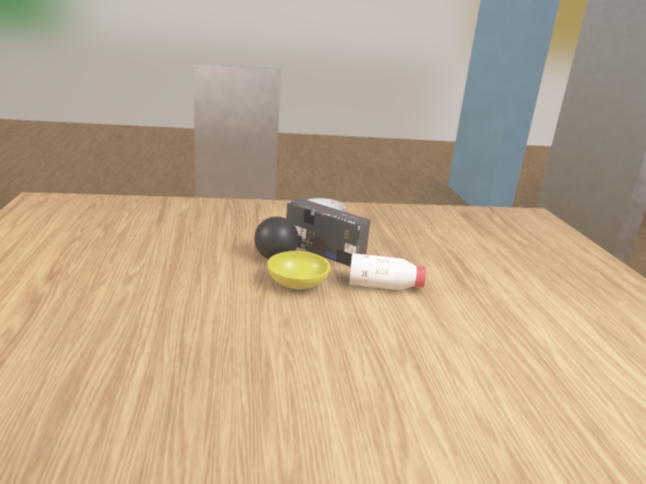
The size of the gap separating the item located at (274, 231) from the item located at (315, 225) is 23 mm.
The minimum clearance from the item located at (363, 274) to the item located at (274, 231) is 85 mm.
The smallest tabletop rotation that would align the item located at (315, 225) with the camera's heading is 57°.
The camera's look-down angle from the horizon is 23°.
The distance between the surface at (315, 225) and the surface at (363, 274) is 134 mm.
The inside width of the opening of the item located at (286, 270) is 80 mm.
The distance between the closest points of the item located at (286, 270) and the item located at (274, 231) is 8 mm.
